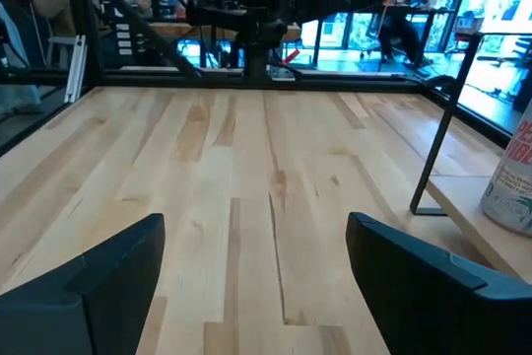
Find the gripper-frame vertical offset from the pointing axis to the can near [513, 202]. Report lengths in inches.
down by 2.0
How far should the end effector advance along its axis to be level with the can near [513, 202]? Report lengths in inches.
5.0
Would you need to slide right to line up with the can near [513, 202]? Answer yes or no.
yes
